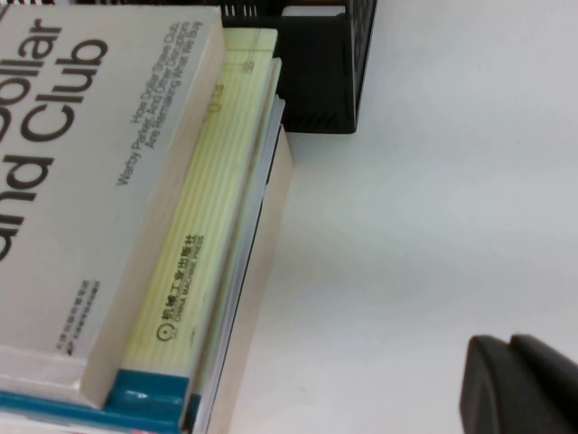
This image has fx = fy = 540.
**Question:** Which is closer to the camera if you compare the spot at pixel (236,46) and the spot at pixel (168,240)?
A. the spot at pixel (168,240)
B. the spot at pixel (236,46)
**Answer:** A

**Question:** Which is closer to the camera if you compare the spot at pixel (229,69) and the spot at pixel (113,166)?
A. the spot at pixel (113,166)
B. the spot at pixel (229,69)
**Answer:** A

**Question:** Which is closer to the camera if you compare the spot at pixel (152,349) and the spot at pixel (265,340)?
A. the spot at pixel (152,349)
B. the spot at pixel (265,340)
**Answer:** A

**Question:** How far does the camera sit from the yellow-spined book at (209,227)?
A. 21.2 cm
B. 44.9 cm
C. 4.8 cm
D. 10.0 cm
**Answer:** A

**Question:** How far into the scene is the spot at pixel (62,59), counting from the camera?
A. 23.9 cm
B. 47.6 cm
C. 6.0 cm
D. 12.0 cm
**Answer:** A

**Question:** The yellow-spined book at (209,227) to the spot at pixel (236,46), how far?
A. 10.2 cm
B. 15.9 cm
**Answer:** A

